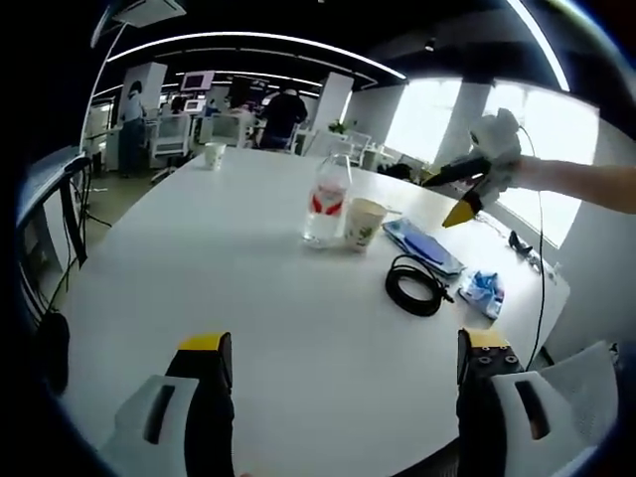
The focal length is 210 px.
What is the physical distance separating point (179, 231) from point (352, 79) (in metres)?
6.30

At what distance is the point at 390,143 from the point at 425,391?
4.73 metres

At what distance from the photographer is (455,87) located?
2390 mm

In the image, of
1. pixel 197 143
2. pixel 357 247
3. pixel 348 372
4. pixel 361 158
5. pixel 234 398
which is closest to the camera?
pixel 234 398

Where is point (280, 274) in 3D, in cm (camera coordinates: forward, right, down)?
(27.5, -7.7, 4.0)

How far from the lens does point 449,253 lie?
0.47 meters

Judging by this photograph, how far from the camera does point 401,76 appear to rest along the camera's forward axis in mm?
3286

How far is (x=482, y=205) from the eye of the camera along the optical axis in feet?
0.79

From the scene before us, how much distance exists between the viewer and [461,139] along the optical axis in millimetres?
2433

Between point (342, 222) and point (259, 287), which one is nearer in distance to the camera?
point (259, 287)

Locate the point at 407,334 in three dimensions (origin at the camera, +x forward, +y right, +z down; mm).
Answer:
(244, 91, 116)

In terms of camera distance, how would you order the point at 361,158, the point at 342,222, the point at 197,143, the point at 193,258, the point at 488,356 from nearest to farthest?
the point at 488,356, the point at 193,258, the point at 342,222, the point at 197,143, the point at 361,158

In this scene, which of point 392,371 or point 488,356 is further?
point 392,371

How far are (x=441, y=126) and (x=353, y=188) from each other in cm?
324.0

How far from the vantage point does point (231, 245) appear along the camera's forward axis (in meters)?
0.29

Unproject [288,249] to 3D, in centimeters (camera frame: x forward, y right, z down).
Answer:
(32.8, -7.8, 0.8)

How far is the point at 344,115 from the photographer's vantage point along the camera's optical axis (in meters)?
5.57

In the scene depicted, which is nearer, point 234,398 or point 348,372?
point 234,398

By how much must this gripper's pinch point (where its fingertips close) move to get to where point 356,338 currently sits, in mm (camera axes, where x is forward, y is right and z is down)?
(98, 24, 56)

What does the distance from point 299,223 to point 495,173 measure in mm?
362

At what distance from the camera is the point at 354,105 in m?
5.70

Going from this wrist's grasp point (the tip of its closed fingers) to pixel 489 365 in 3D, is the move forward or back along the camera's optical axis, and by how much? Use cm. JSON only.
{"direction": "back", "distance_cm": 6.2}

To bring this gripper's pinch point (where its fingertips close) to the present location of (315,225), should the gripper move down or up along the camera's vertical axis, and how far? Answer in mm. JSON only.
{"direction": "up", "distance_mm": 82}

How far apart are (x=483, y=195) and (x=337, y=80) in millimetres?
6116

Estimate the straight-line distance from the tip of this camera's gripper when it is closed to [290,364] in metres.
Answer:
0.09

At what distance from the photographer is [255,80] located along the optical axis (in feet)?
7.48

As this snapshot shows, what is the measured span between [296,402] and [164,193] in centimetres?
50.3
